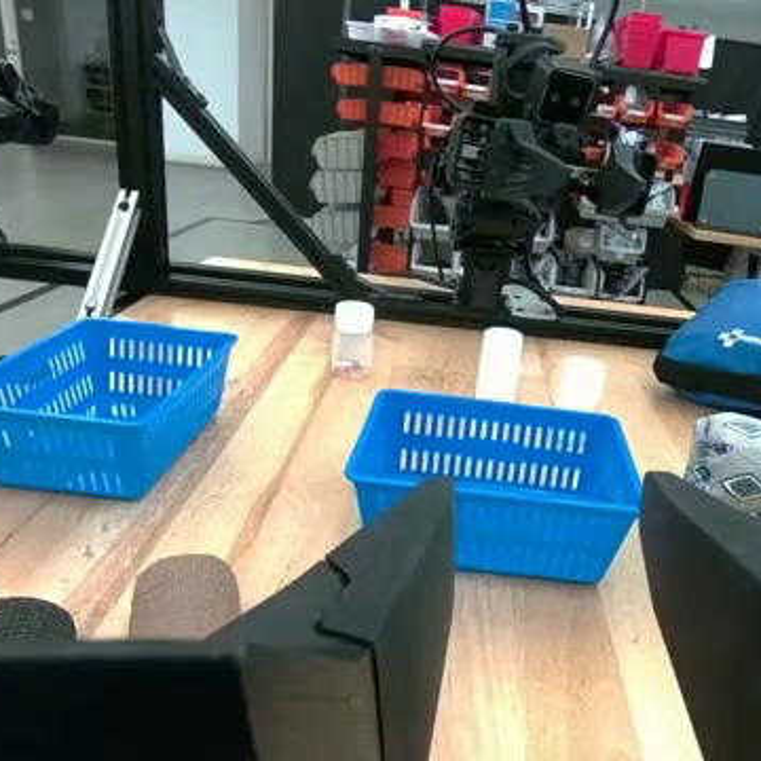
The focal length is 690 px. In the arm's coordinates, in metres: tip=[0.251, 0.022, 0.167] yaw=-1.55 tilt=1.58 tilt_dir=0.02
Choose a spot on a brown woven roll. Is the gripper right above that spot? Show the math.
Brown woven roll: pixel (187, 592)
Where the gripper would land: below the picture
Gap right in the picture ≈ -0.117 m
Gap up in the picture ≈ 0.142 m
Picture right, in the arm's axes = (cos(yaw), sin(yaw)) = (cos(-1.55), sin(-1.55)) = (0.021, -1.000)
Picture up, in the arm's axes = (-sin(yaw), cos(yaw)) = (1.000, 0.021)
Move = gap right · picture right + gap up · picture up = -0.117 · (0.021, -1.000) + 0.142 · (1.000, 0.021) = (0.140, 0.120) m
New position = tip + move = (0.251, 0.022) + (0.140, 0.120) = (0.391, 0.142) m
Distance to move = √(0.140² + 0.120²) = 0.184 m
Lined up (within 0.02 m)? 0.184 ≥ 0.02, so no
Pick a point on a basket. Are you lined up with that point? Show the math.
Basket: pixel (110, 423)
Where the gripper would land: below the picture
Gap right in the picture ≈ -0.188 m
Gap up in the picture ≈ 0.228 m
Picture right, in the arm's axes = (cos(yaw), sin(yaw)) = (cos(-1.55), sin(-1.55)) = (0.021, -1.000)
Picture up, in the arm's axes = (-sin(yaw), cos(yaw)) = (1.000, 0.021)
Move = gap right · picture right + gap up · picture up = -0.188 · (0.021, -1.000) + 0.228 · (1.000, 0.021) = (0.224, 0.193) m
New position = tip + move = (0.251, 0.022) + (0.224, 0.193) = (0.475, 0.215) m
Distance to move = √(0.224² + 0.193²) = 0.296 m
Lined up (within 0.02 m)? 0.296 ≥ 0.02, so no
